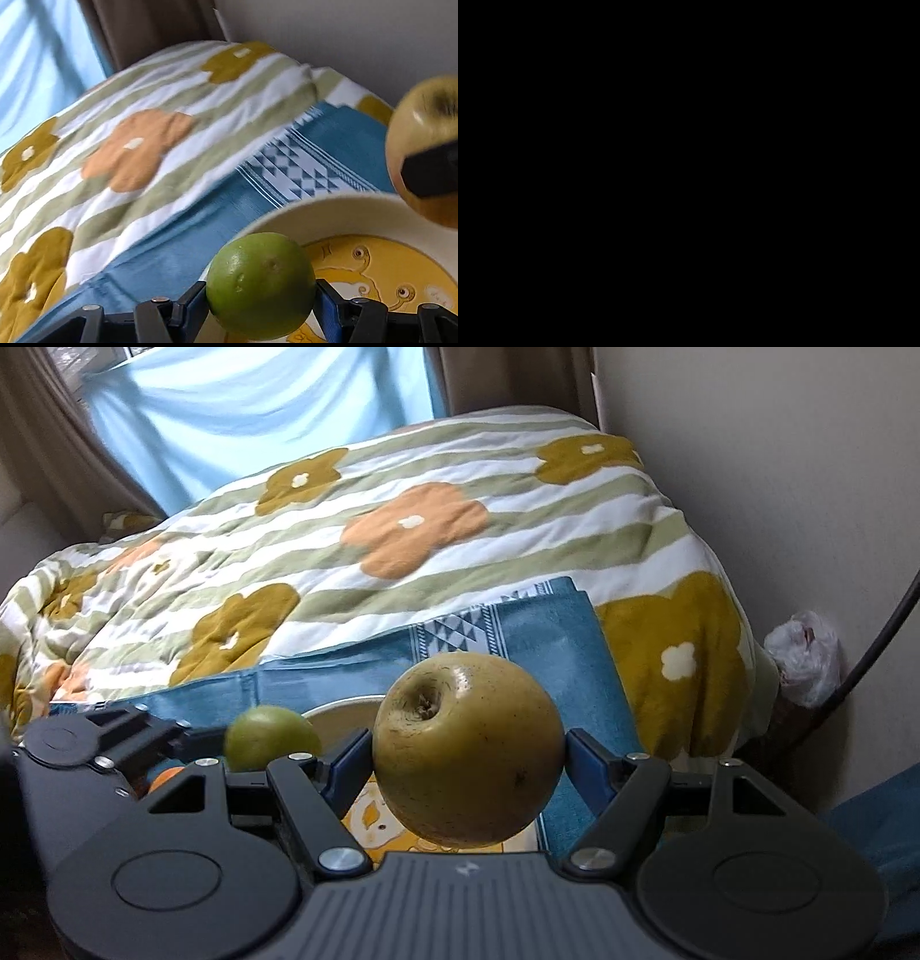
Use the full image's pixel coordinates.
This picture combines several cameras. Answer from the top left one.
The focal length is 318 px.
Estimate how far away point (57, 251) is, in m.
0.547
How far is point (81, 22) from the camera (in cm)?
101.9
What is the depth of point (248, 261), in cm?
12.1
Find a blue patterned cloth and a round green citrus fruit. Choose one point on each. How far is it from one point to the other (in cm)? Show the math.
Blue patterned cloth: pixel (309, 172), depth ≈ 27.8 cm
Round green citrus fruit: pixel (261, 286), depth ≈ 11.8 cm
Offset across the image ≈ 7.8 cm
Depth offset = 27.8 − 11.8 = 16.0 cm
Distance = √(offset across the image² + depth offset²) = √(7.8² + 16.0²) = 17.8 cm
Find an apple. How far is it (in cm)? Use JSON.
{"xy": [447, 125], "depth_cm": 10.5}
